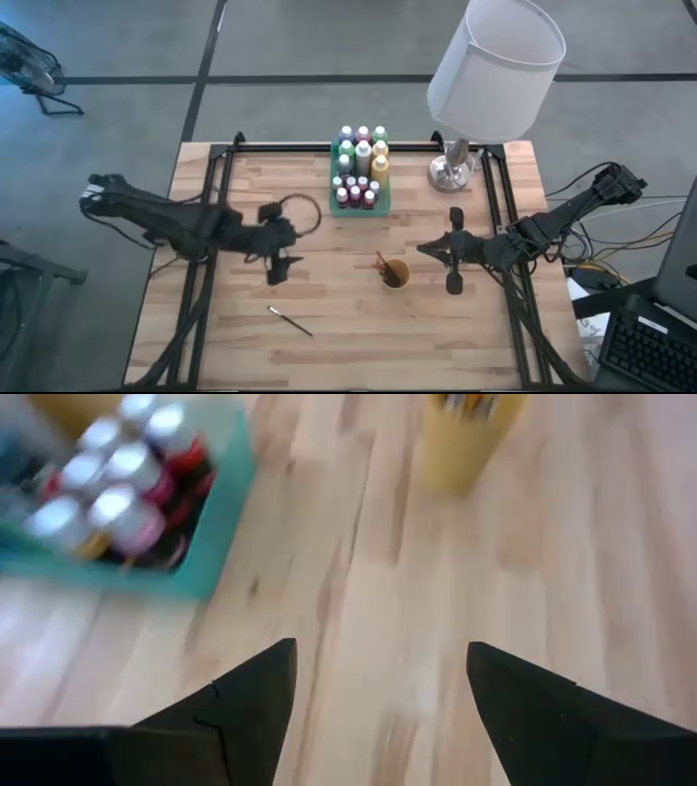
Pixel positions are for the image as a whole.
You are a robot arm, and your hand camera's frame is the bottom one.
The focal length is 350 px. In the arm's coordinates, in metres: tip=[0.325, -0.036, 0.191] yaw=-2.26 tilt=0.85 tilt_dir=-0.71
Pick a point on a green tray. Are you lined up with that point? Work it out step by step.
Green tray: at (212, 524)
Spot straight below the gripper: (358, 733)
Offset right in the image ≈ -0.125 m
Offset up in the image ≈ 0.158 m
Image right, in the arm's axes = (cos(yaw), sin(yaw)) = (cos(-2.26), sin(-2.26)) = (-0.636, -0.772)
Image up, in the arm's axes = (-sin(yaw), cos(yaw)) = (0.772, -0.636)
Move = offset right * image right + offset up * image up = -0.125 * (-0.636, -0.772) + 0.158 * (0.772, -0.636) = (0.201, -0.004) m
New position = tip + move = (0.325, -0.036) + (0.201, -0.004) = (0.526, -0.040) m
Length of the move = sqrt(0.201^2 + (-0.004)^2) = 0.201 m
Lined up (within 0.02 m)? 0.201 >= 0.02, so no
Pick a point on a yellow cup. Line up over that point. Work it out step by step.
Yellow cup: at (463, 443)
Spot straight below the gripper: (358, 733)
Offset right in the image ≈ 0.081 m
Offset up in the image ≈ 0.202 m
Image right, in the arm's axes = (cos(yaw), sin(yaw)) = (cos(-2.26), sin(-2.26)) = (-0.636, -0.772)
Image up, in the arm's axes = (-sin(yaw), cos(yaw)) = (0.772, -0.636)
Move = offset right * image right + offset up * image up = 0.081 * (-0.636, -0.772) + 0.202 * (0.772, -0.636) = (0.104, -0.191) m
New position = tip + move = (0.325, -0.036) + (0.104, -0.191) = (0.429, -0.227) m
Length of the move = sqrt(0.104^2 + (-0.191)^2) = 0.217 m
Already lined up (within 0.02 m)? 0.217 >= 0.02, so no
